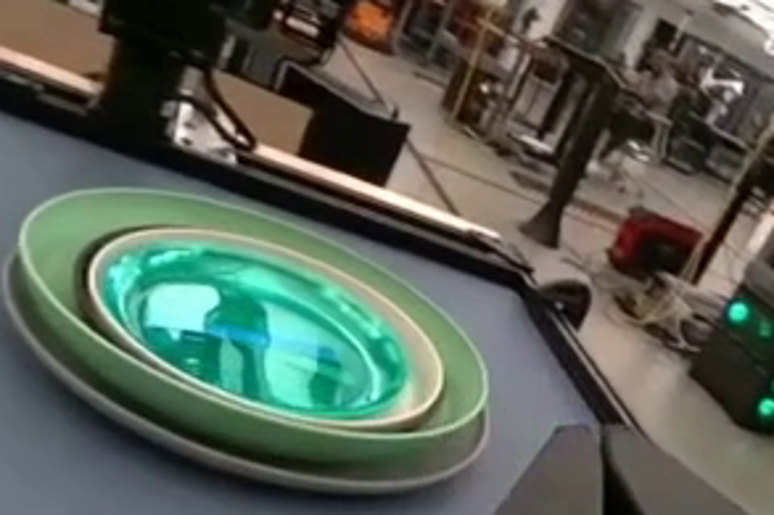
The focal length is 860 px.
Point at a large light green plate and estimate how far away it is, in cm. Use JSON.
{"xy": [83, 217], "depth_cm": 45.8}
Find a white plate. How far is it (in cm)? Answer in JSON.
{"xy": [400, 418], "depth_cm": 40.9}
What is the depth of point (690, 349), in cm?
437.4
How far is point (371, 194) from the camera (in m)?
0.878
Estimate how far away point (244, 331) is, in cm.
45.7
